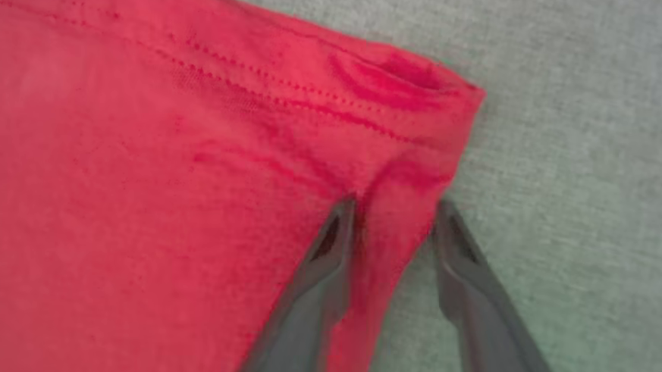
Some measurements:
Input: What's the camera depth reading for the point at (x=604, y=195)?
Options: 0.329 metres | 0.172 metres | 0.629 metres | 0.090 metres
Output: 0.090 metres
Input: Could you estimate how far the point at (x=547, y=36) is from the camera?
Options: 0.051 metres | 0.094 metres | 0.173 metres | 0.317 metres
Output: 0.094 metres
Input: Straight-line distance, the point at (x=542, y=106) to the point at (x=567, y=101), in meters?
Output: 0.007 metres
